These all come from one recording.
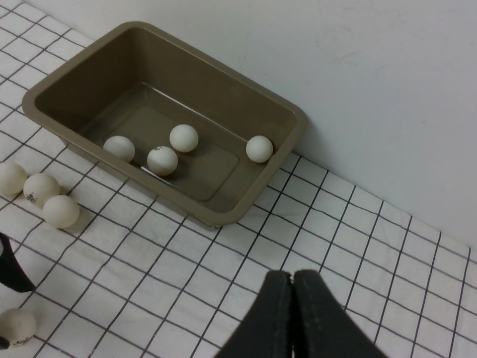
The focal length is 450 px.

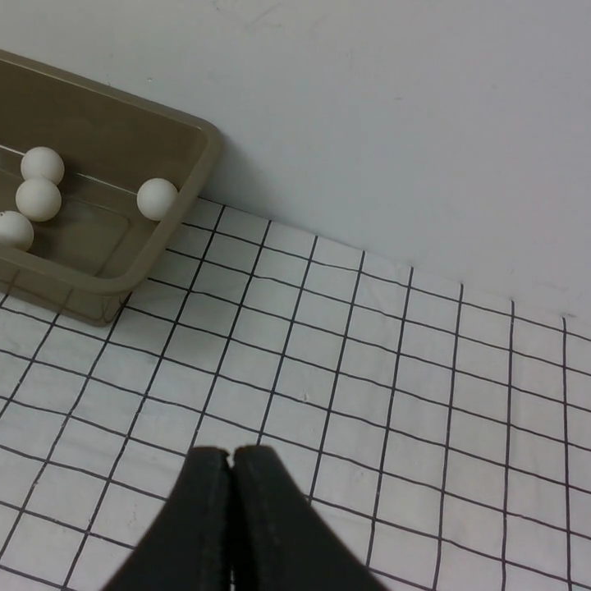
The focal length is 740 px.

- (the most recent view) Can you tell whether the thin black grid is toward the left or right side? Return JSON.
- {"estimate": "right"}
